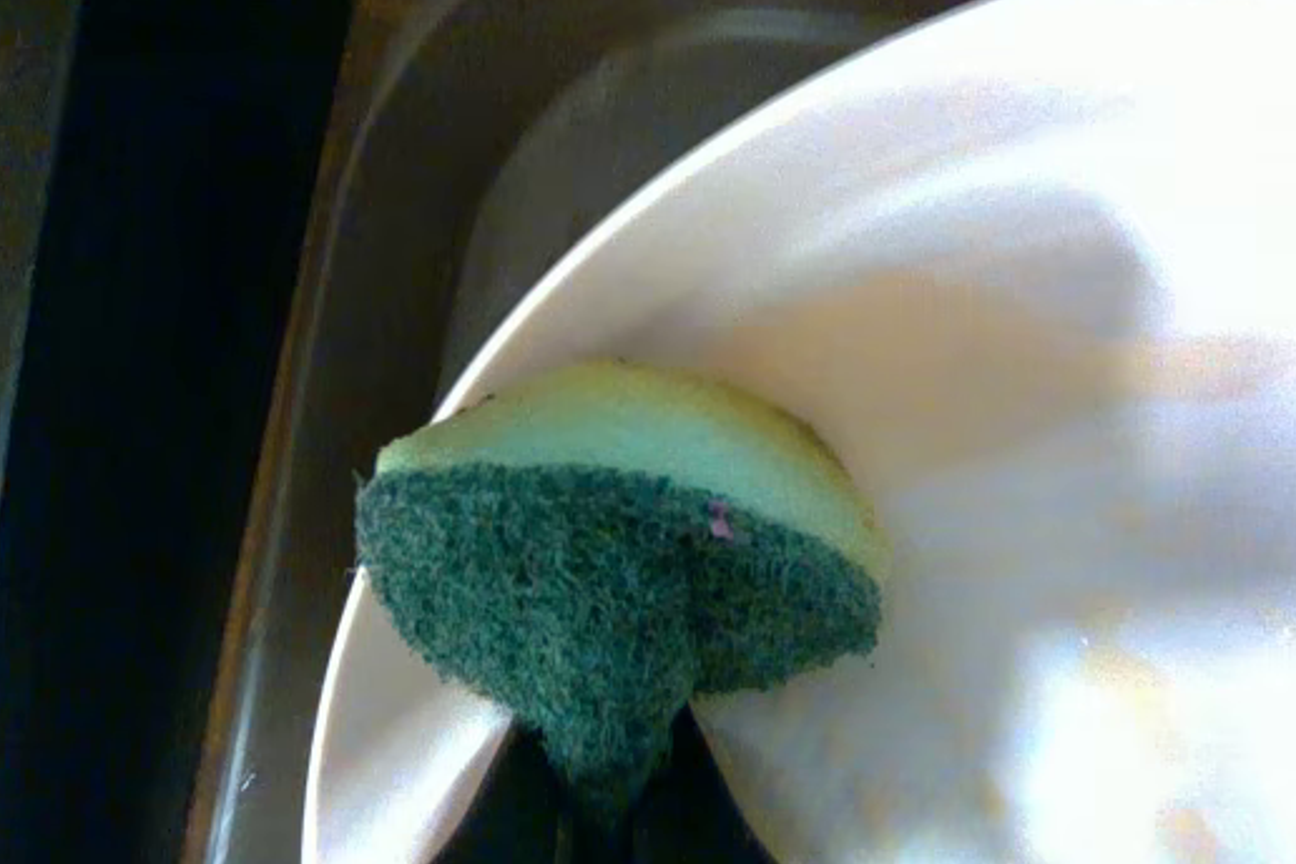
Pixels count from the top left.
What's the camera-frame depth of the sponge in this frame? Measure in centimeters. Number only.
7.9
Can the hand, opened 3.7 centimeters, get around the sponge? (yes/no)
No
